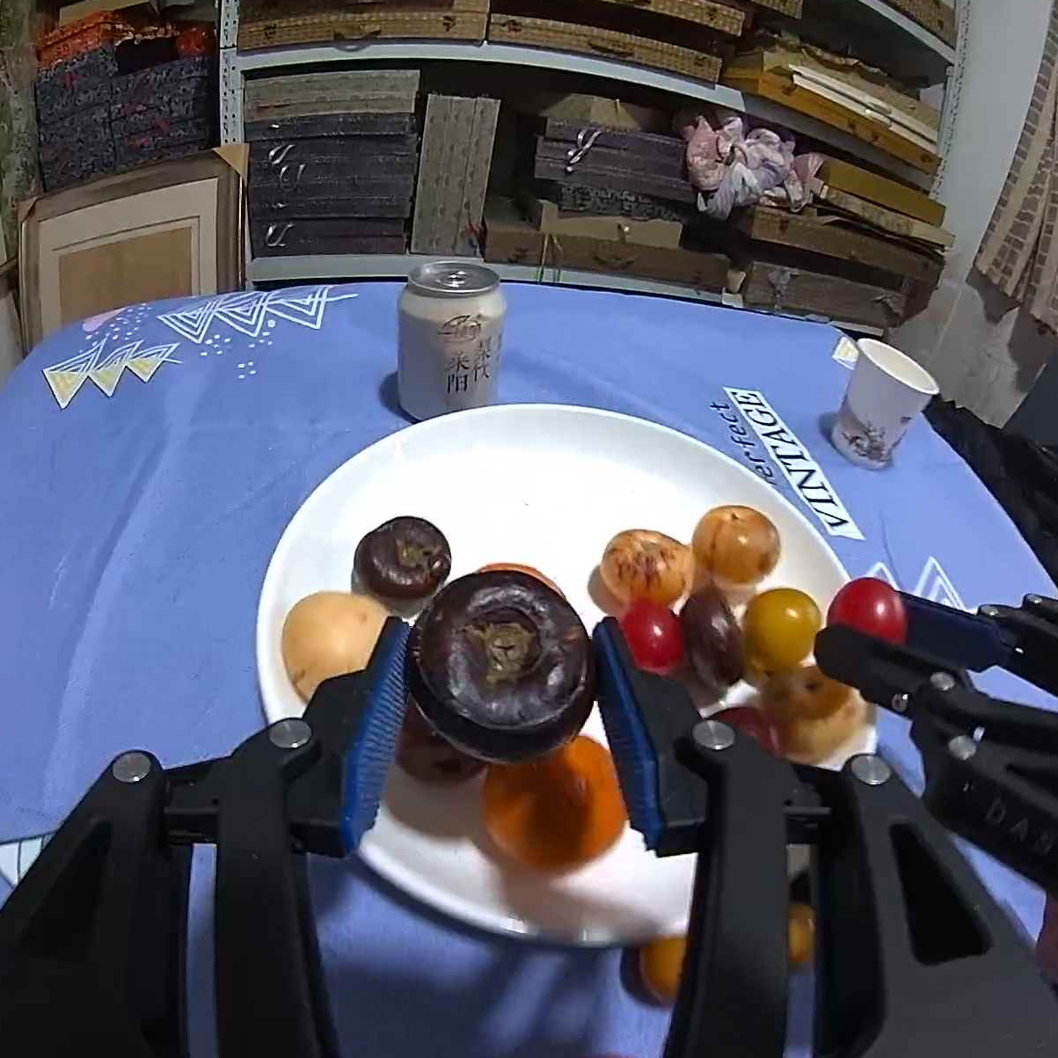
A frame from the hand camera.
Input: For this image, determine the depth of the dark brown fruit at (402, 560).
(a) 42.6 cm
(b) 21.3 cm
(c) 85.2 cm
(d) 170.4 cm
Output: b
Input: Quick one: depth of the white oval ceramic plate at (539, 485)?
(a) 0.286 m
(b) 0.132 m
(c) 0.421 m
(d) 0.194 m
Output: a
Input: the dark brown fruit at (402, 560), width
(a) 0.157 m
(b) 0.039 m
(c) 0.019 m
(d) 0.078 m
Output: b
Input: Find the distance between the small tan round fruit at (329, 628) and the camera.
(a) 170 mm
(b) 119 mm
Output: a
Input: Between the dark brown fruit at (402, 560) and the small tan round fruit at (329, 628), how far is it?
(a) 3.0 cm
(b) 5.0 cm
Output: b
